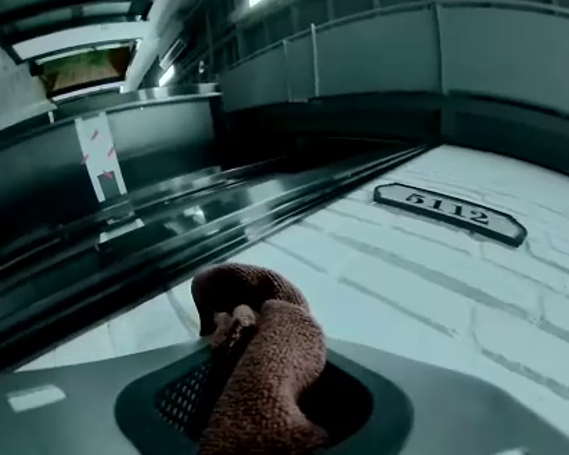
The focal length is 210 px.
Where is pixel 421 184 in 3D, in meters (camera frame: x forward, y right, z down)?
(0.458, 0.333, -0.105)

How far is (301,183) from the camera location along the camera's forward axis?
1.143ft

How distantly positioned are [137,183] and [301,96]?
5.895ft

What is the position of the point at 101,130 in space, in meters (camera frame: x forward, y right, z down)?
(1.268, -1.472, -0.808)

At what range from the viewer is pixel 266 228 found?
0.28 m

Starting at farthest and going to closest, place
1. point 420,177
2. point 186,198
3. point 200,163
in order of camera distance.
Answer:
point 200,163, point 186,198, point 420,177

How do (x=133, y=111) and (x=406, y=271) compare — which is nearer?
(x=406, y=271)

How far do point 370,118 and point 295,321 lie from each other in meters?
2.26

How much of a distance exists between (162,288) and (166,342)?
6.4 centimetres

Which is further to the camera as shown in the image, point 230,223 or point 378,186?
point 378,186

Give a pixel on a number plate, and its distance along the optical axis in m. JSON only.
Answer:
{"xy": [453, 215], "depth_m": 0.286}

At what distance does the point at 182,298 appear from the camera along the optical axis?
179 millimetres

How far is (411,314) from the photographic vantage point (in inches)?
6.05

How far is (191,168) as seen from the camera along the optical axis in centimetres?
198.1

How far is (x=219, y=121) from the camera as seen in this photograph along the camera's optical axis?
2059 mm

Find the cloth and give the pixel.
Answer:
[260, 371]

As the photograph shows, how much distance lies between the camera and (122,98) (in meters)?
1.31

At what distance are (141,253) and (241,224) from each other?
0.12m

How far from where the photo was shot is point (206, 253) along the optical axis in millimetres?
221
